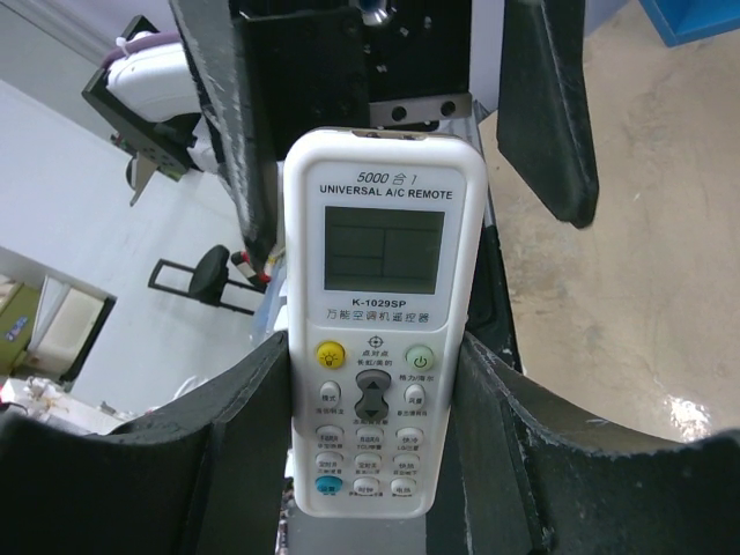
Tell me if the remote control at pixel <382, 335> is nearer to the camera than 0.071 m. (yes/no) No
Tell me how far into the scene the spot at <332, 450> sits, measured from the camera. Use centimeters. 14.2 cm
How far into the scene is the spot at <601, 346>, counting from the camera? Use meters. 0.364 m
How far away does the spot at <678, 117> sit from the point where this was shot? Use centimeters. 40.7 cm
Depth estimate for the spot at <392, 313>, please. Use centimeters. 12.2 cm
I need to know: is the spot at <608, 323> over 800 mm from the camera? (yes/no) No
